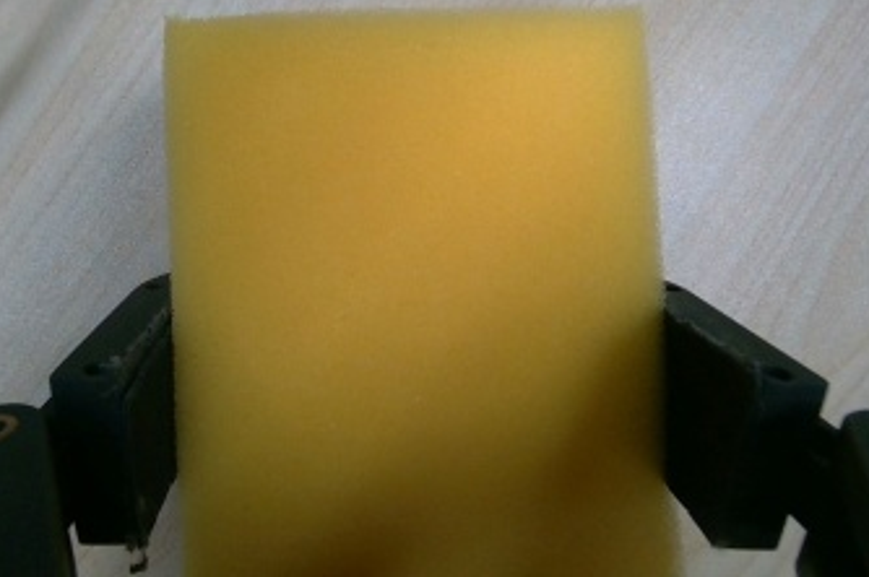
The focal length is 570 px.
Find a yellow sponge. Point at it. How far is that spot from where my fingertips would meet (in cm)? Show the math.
Where the fingertips would meet: at (402, 302), depth: about 11.4 cm
Yellow sponge: at (417, 269), depth: about 7.5 cm
Ahead = object depth - fingertip depth = 7.5 - 11.4 = -3.9 cm
Right of the fingertips: about -0.1 cm
Down from the fingertips: about -0.7 cm
Straight-line distance = sqrt(ahead^2 + right^2 + down^2) = sqrt((-3.9)^2 + (-0.1)^2 + (-0.7)^2) = 4.0 cm
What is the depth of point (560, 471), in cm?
7.7
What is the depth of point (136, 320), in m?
0.08
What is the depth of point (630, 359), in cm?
7.9
